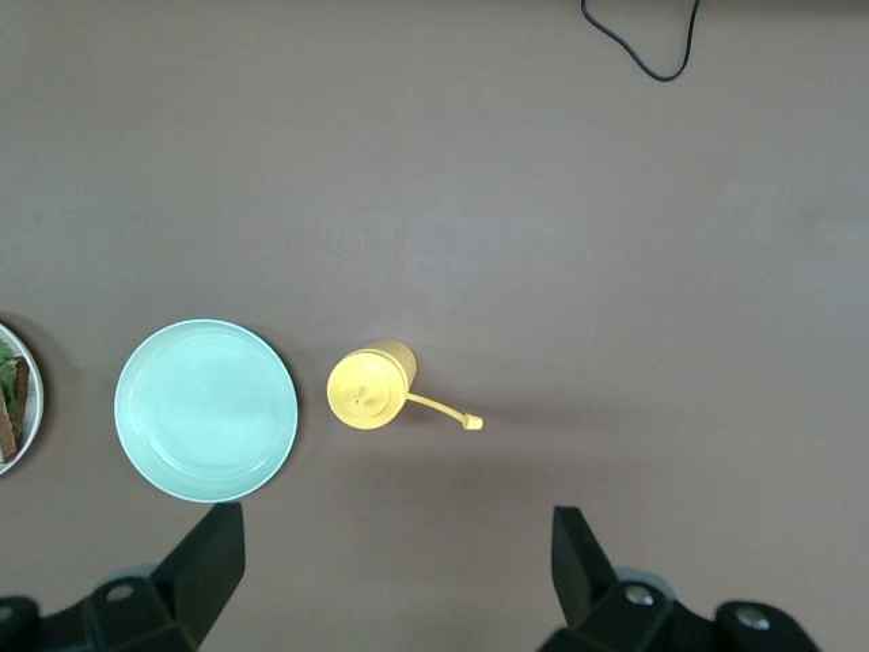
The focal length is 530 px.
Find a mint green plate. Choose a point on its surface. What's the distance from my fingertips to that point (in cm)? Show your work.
Where the fingertips would meet: pixel (403, 519), depth ≈ 16.4 cm
Mint green plate: pixel (207, 406), depth ≈ 57.7 cm
Forward = object depth - fingertip depth = 57.7 - 16.4 = 41.3 cm
Right of the fingertips ≈ -24.4 cm
Down from the fingertips ≈ 2.7 cm
Distance = sqrt(forward^2 + right^2 + down^2) = sqrt(41.3^2 + (-24.4)^2 + 2.7^2) = 48.0 cm
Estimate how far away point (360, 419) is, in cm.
41.5
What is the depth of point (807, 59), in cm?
55.6
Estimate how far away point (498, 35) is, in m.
0.560
